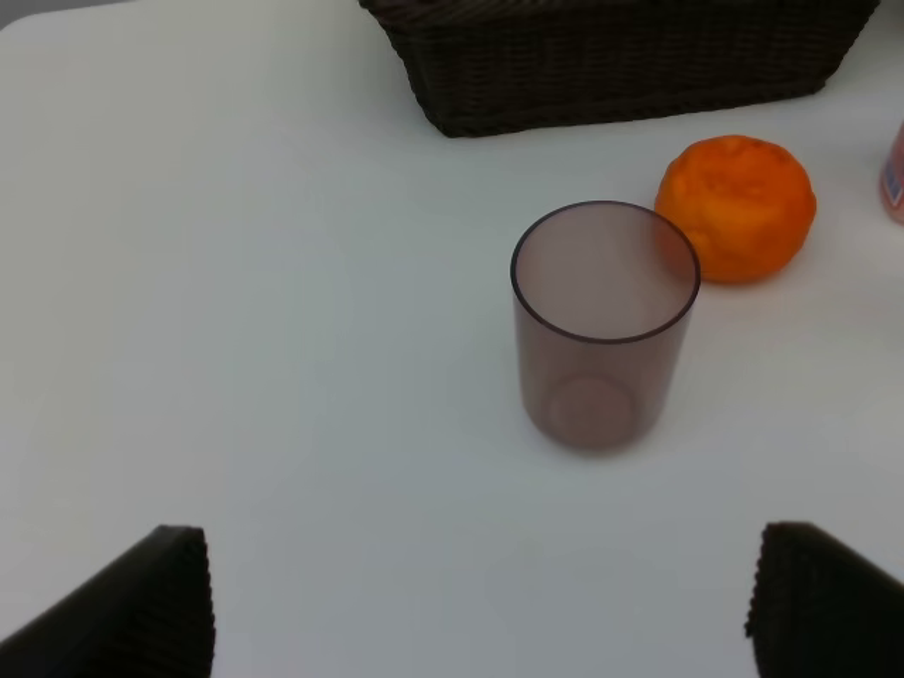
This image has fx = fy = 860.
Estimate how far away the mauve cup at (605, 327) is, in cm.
38.1
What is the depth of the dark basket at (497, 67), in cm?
49.3
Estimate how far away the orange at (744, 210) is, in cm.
42.4
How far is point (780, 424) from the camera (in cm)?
39.8
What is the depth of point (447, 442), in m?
0.40
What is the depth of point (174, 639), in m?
0.10
